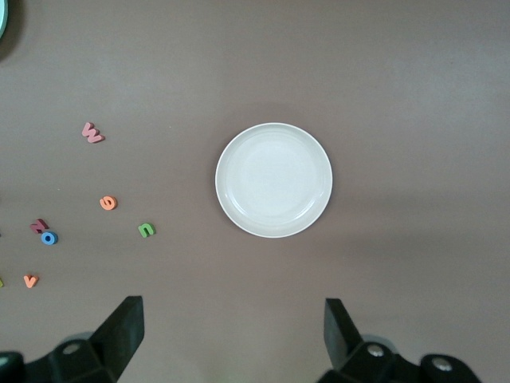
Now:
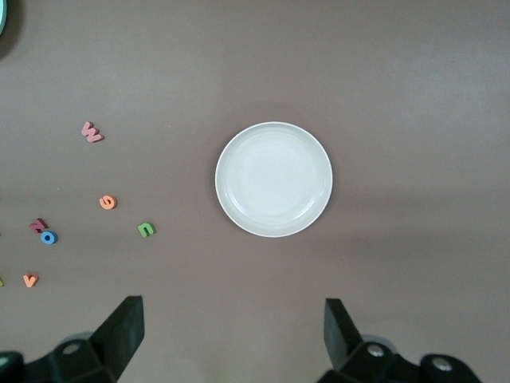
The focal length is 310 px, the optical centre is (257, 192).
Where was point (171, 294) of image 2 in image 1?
[171, 294]
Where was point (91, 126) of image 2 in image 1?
[91, 127]
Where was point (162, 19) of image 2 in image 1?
[163, 20]
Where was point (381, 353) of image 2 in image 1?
on the gripper
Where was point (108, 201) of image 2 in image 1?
[109, 202]
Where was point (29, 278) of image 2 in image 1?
[30, 278]
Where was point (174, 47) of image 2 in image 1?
[175, 48]
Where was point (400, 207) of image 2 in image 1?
[400, 207]
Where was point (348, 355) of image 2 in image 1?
on the gripper
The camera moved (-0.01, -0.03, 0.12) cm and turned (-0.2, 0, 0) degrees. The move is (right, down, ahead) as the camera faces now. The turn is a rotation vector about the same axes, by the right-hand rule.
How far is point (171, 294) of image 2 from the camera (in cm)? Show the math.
Match in image 1: (171, 294)
Lens distortion: small
With the camera's turn undone = (171, 294) rotated by (0.2, 0, 0) degrees = (171, 293)
Shift in y = 293 - 294 = -1 px, too small to triangulate
Depth by eye ~ 59.9 cm
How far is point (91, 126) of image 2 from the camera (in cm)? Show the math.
Match in image 1: (91, 127)
Lens distortion: small
With the camera's turn undone = (91, 127) rotated by (0.2, 0, 0) degrees = (91, 126)
Shift in x = 91 - 91 = 0 px, too small to triangulate
Depth by eye ~ 53.3 cm
